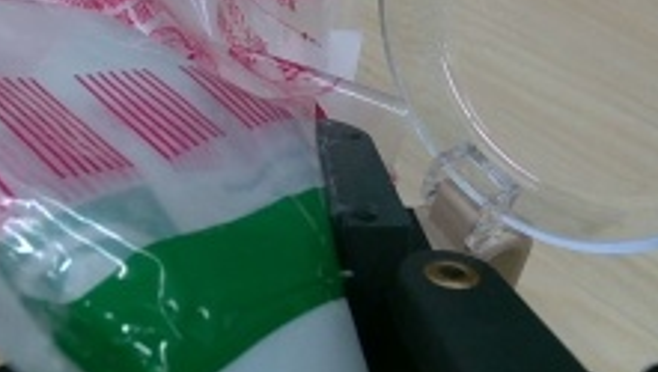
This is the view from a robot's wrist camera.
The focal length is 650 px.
Question: How far is pixel [626, 290] from where the picture was taken? No need to be exact. Tell me briefly.
Answer: Estimated at 250 millimetres.

Question: How far does pixel [620, 308] lie from the point of view of this shot? No need to be exact. Tell me briefly.
Answer: The depth is 246 millimetres.

Question: Seen from the camera, which is farther off, pixel [439, 72] or pixel [367, 293]? Tell me briefly.
Answer: Pixel [439, 72] is deeper.

Question: What's the as-the-crow-flies distance from pixel [436, 337] to pixel [462, 135]? No need to be exact. Tell me briefly.
Answer: approx 87 millimetres

Question: Who's farther from the camera here, pixel [462, 135] or pixel [436, 337]? Tell me briefly.
Answer: Pixel [462, 135] lies farther out.

Question: I'd like the distance from the camera to pixel [266, 352]. No need to be exact. Tell me briefly.
Answer: Roughly 64 millimetres.

Question: Tell me how far it is between pixel [439, 72] and pixel [367, 293]. No need to be exact. Tell me briefly.
Answer: About 79 millimetres, straight-line.

